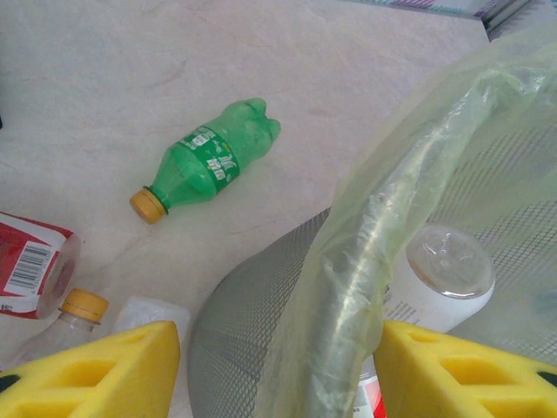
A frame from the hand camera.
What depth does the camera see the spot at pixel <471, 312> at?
21.0 centimeters.
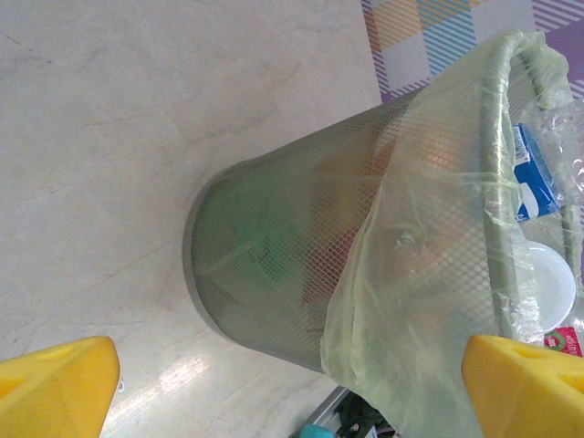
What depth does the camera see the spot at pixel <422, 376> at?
16.0 centimeters.
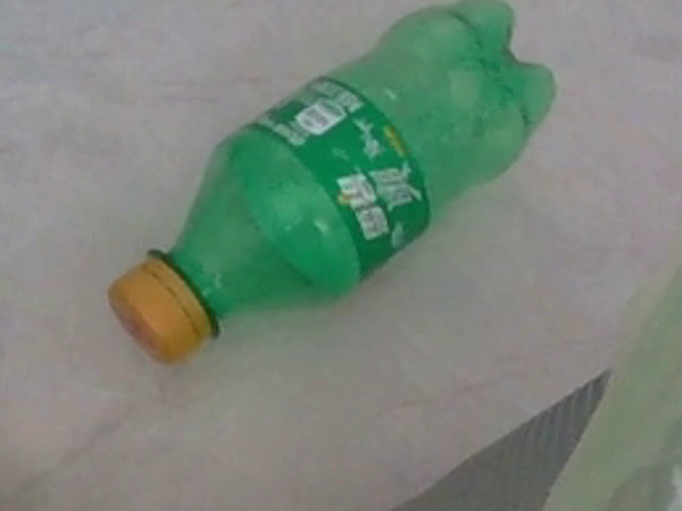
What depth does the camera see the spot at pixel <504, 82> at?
35.6 centimeters.
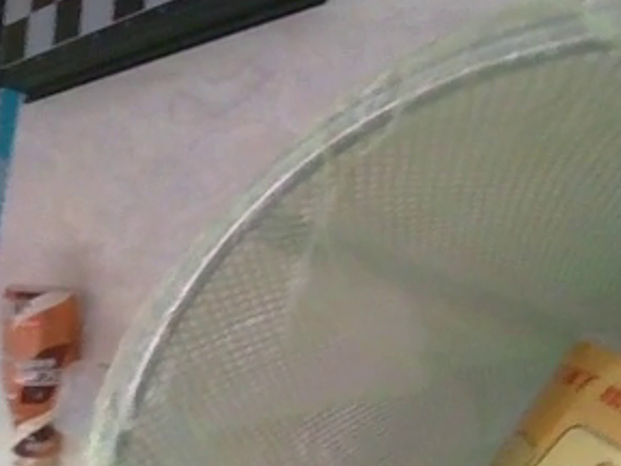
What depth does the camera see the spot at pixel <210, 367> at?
20.8 centimeters.
